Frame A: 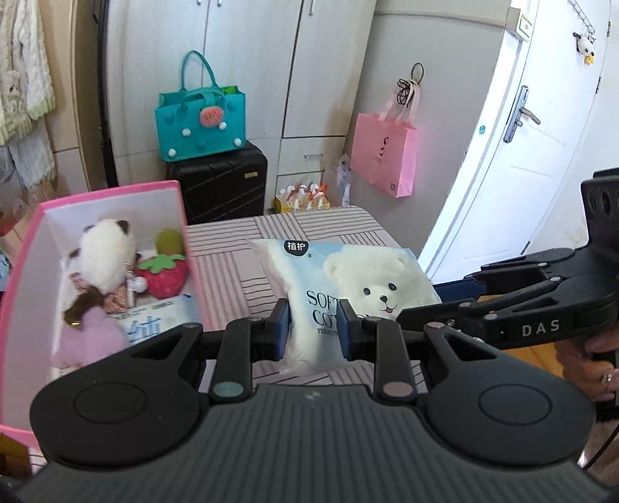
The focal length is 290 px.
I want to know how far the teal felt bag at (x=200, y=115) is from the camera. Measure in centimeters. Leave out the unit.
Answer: 77.5
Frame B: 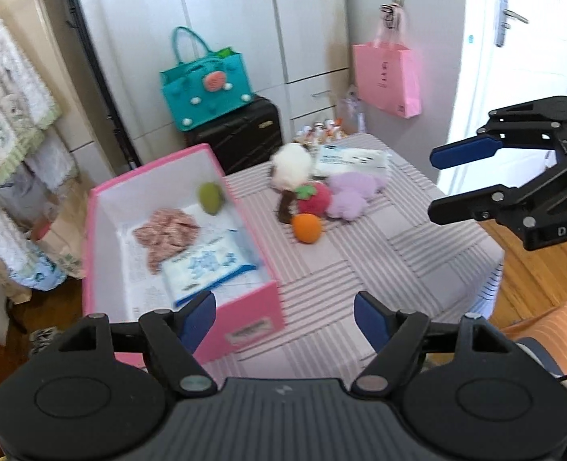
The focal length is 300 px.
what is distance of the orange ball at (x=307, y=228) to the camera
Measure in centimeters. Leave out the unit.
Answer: 41.6
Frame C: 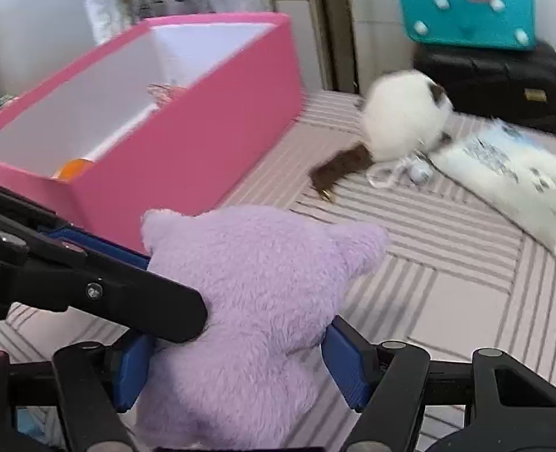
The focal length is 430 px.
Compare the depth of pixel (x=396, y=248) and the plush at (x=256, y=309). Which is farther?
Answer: pixel (x=396, y=248)
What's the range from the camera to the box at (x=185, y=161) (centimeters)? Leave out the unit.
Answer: 32.1
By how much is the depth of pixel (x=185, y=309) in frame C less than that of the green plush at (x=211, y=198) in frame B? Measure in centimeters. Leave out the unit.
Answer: 35.4
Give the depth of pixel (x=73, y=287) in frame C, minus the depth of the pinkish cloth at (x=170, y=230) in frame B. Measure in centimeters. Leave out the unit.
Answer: -31.2
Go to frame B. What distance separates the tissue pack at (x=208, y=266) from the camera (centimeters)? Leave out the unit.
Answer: 40.4
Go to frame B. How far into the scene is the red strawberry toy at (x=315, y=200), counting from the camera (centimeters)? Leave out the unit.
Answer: 43.2
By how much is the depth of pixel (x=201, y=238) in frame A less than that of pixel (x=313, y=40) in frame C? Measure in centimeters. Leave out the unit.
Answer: 90.5
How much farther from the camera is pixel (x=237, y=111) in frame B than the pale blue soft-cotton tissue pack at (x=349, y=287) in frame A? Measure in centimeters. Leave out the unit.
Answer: 83.5
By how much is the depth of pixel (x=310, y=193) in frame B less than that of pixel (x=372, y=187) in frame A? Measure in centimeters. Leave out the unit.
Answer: 79.7
